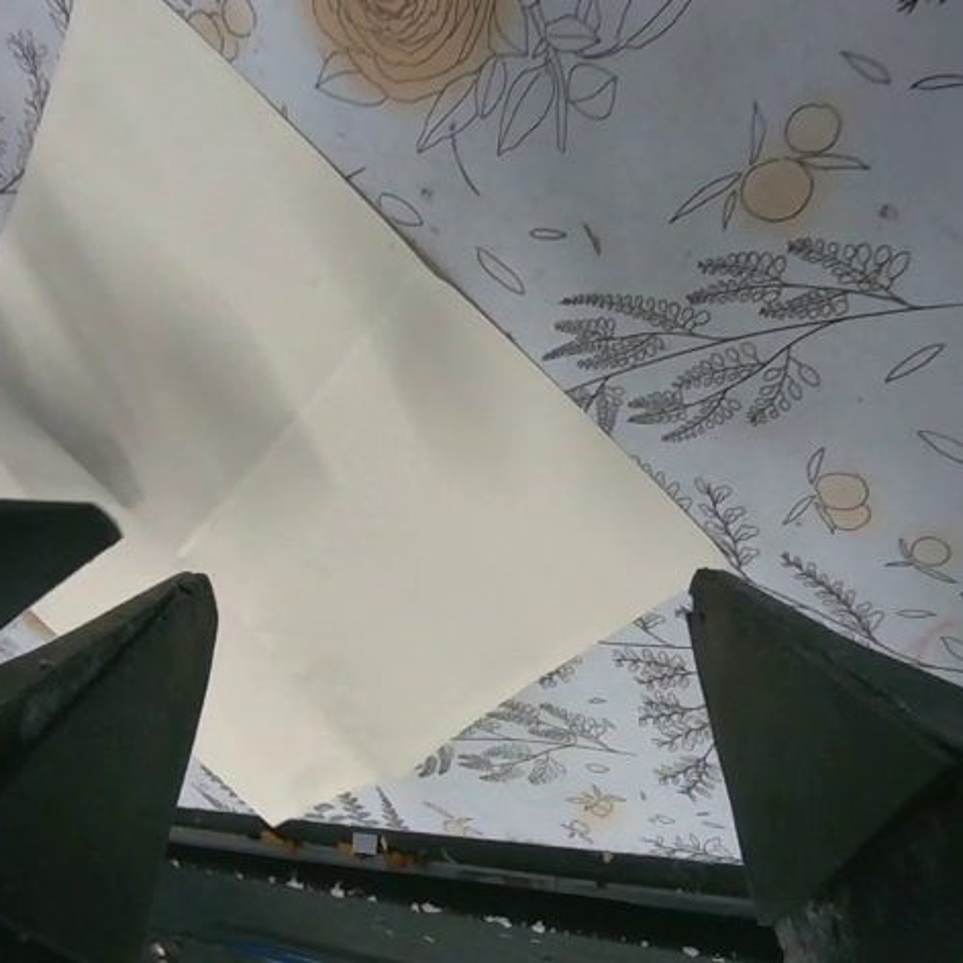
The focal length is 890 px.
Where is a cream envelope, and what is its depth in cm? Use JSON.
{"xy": [233, 376], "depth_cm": 23.2}
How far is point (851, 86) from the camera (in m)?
0.135
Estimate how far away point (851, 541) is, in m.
0.177
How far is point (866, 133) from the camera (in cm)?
13.8
